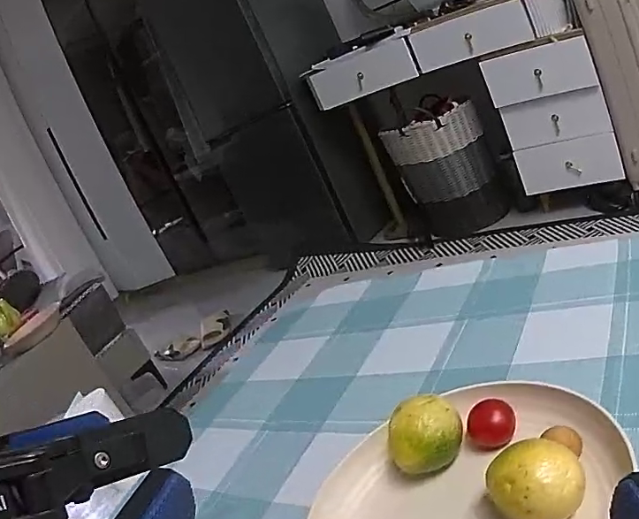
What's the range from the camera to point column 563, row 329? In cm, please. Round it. ~45 centimeters
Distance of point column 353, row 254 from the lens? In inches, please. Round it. ~94 inches
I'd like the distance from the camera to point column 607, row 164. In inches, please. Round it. ~67 inches
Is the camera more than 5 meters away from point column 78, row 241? no
